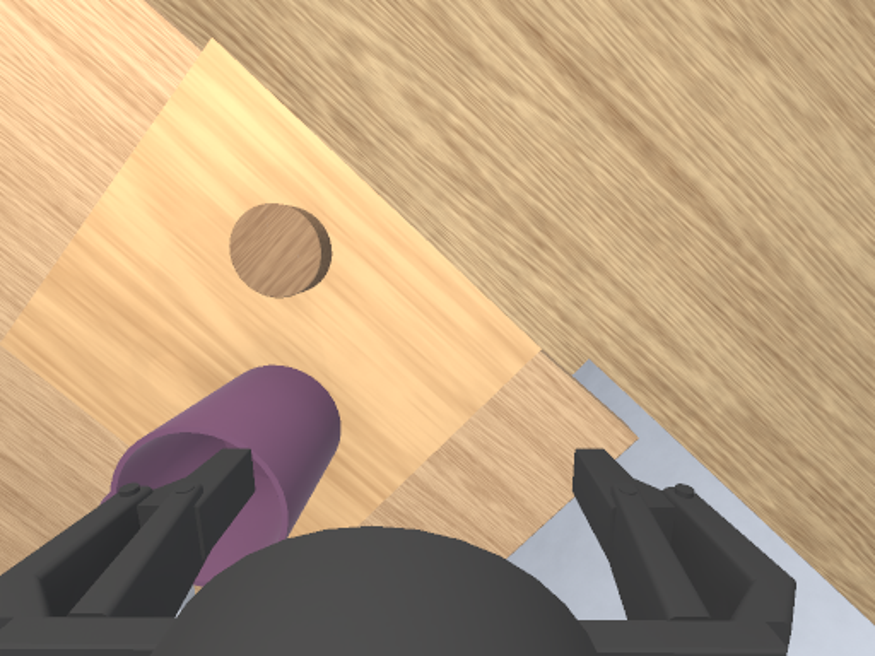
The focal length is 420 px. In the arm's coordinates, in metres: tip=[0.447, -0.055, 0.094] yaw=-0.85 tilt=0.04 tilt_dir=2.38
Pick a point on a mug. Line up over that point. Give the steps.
Mug: at (277, 438)
Spot straight below the gripper: (434, 354)
Gap right in the image ≈ -0.077 m
Gap up in the image ≈ -0.024 m
Image right, in the arm's axes = (cos(yaw), sin(yaw)) = (cos(-0.85), sin(-0.85)) = (0.660, -0.751)
Image up, in the arm's axes = (-sin(yaw), cos(yaw)) = (0.751, 0.660)
Move = gap right · image right + gap up · image up = -0.077 · (0.660, -0.751) + (-0.024) · (0.751, 0.660) = (-0.069, 0.042) m
Goal = tip + move = (0.447, -0.055) + (-0.069, 0.042) = (0.378, -0.013) m
Length of the move = √((-0.069)² + 0.042²) = 0.081 m
Lined up to begin with (within 0.02 m)? 0.081 ≥ 0.02, so no
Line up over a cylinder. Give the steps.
Cylinder: at (279, 250)
Spot straight below the gripper: (434, 354)
Gap right in the image ≈ -0.090 m
Gap up in the image ≈ 0.070 m
Image right, in the arm's axes = (cos(yaw), sin(yaw)) = (cos(-0.85), sin(-0.85)) = (0.660, -0.751)
Image up, in the arm's axes = (-sin(yaw), cos(yaw)) = (0.751, 0.660)
Move = gap right · image right + gap up · image up = -0.090 · (0.660, -0.751) + 0.070 · (0.751, 0.660) = (-0.007, 0.114) m
Goal = tip + move = (0.447, -0.055) + (-0.007, 0.114) = (0.440, 0.059) m
Length of the move = √((-0.007)² + 0.114²) = 0.114 m
Lined up to begin with (within 0.02 m)? 0.114 ≥ 0.02, so no
